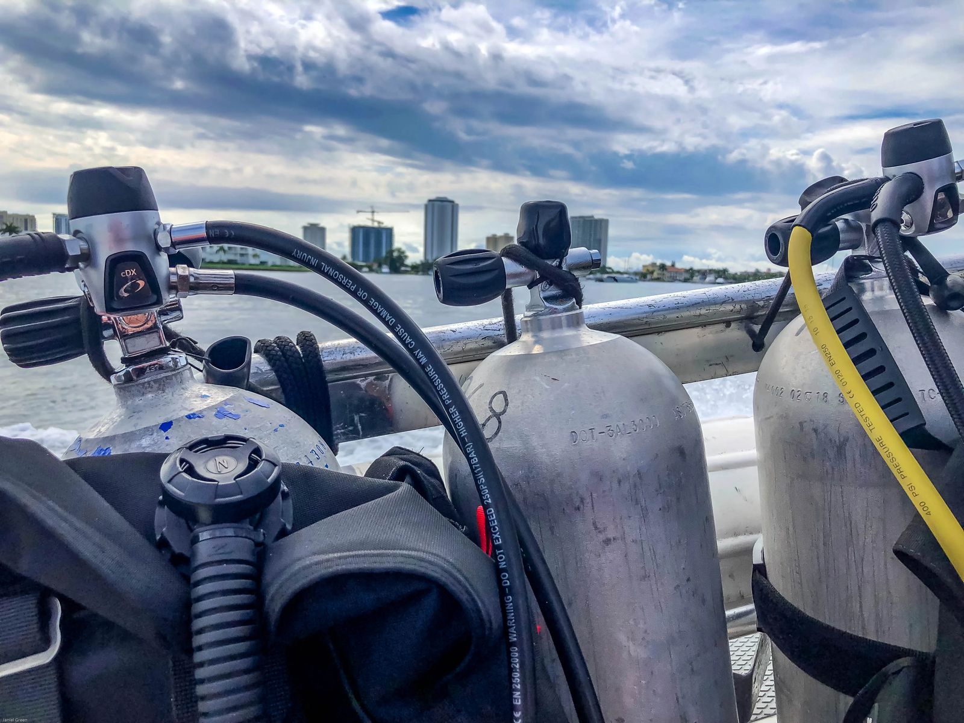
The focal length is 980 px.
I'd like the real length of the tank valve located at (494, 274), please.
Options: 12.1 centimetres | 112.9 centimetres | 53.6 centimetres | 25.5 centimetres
12.1 centimetres

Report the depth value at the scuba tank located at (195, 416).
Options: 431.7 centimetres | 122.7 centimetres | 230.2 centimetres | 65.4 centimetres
65.4 centimetres

